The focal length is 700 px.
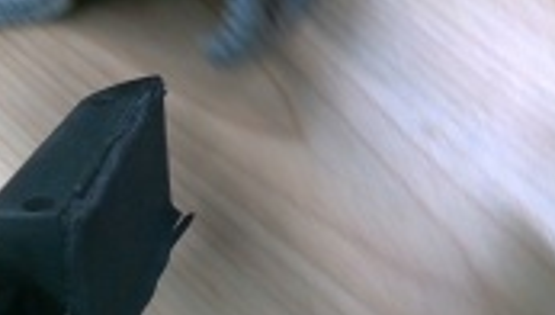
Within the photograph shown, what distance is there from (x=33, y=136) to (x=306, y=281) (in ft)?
0.176

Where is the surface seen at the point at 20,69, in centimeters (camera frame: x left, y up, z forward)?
(4.7, 1.7, 13.1)

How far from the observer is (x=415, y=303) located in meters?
0.114

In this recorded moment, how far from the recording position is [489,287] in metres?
0.115

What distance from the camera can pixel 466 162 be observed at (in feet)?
0.404

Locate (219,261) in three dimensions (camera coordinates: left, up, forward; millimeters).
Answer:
(9, -17, 117)

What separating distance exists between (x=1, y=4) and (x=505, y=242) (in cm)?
9.9

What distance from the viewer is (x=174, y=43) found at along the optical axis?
5.22 inches

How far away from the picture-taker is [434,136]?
0.410ft

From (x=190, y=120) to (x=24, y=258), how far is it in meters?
0.062

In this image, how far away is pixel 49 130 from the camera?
0.413ft

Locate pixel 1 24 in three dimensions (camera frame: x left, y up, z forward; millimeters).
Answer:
(52, 26, 134)

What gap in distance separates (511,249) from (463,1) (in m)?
0.050

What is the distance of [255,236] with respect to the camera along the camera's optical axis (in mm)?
119

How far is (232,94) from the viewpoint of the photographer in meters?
0.129

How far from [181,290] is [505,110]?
65 millimetres

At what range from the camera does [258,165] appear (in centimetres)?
12.4

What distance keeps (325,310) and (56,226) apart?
0.192 ft
